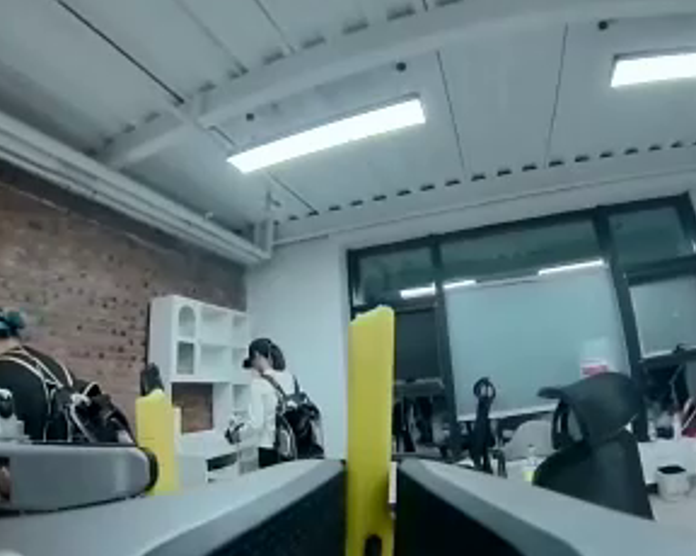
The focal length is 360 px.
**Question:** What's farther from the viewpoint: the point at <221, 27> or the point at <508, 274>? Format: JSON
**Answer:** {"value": "point at <508, 274>"}

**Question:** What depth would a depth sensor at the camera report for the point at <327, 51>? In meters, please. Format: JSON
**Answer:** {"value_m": 1.65}

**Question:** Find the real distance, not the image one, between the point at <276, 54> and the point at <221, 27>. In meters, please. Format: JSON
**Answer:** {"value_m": 0.32}

